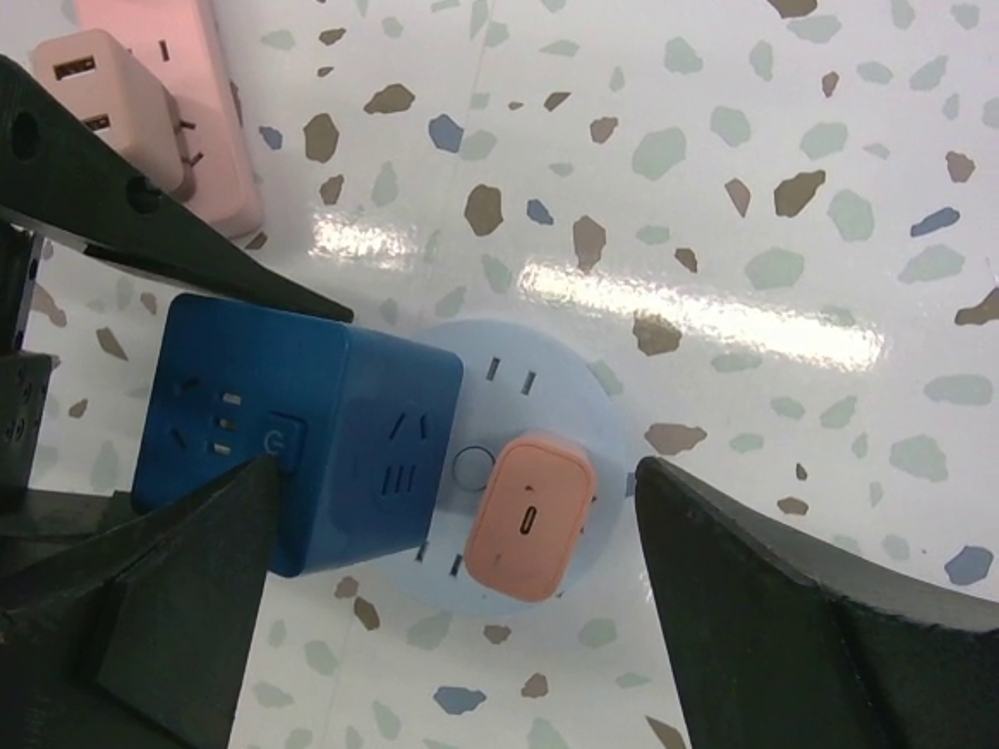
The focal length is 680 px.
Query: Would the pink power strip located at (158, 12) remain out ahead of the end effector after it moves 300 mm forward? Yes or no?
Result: no
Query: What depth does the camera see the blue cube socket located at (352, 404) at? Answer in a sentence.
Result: The distance between the camera and the blue cube socket comes out to 157 mm.
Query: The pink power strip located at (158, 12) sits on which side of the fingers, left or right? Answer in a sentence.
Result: The pink power strip located at (158, 12) is positioned to the gripper's left.
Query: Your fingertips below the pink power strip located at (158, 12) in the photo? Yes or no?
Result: Yes.
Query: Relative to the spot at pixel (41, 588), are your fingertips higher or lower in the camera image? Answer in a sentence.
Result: In the camera image, the fingertips appear higher than the spot at pixel (41, 588).
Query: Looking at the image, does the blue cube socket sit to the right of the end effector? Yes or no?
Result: no
